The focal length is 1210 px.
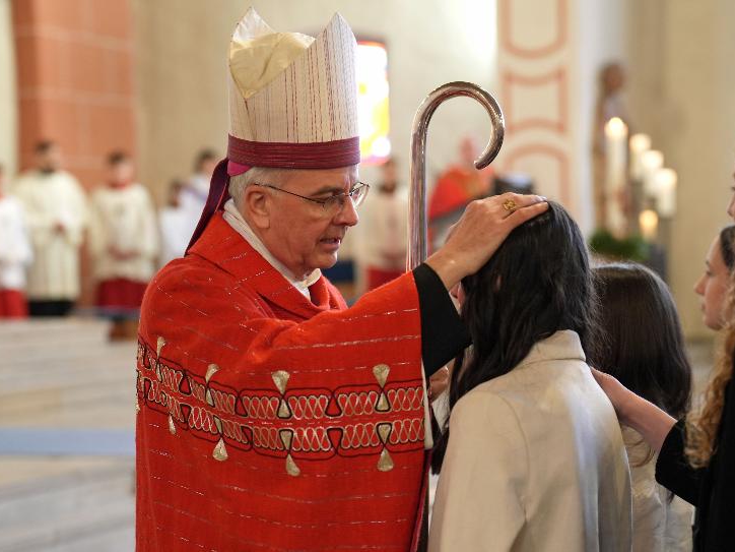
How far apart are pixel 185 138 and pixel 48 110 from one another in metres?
2.22

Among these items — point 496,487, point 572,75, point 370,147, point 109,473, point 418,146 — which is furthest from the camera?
point 370,147

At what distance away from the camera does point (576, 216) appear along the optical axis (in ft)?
34.1

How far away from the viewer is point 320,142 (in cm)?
213

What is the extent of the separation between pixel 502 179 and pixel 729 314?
6800 mm

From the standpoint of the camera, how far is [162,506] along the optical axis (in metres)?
2.07

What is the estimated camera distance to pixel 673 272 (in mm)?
12138

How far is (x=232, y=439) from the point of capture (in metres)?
1.93

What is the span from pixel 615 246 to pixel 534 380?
275 inches

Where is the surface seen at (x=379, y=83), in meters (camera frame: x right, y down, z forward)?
(0.13, -2.19, 13.87)

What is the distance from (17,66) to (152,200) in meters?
2.74

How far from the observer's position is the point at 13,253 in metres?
10.9

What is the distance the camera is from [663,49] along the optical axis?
11968 millimetres

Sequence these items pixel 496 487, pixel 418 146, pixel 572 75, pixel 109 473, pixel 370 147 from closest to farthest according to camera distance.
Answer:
pixel 496 487
pixel 418 146
pixel 109 473
pixel 572 75
pixel 370 147

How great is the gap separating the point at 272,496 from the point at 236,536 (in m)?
0.11

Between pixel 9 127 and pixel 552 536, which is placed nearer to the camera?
pixel 552 536

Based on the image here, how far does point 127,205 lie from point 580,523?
1045 centimetres

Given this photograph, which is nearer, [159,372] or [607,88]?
[159,372]

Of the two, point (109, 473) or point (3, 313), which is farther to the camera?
point (3, 313)

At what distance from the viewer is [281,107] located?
213 cm

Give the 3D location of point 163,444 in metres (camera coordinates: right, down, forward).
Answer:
(-0.35, 0.29, 2.08)

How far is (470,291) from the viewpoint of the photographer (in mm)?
1861

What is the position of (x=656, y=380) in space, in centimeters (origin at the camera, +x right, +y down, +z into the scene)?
(54, 20, 227)
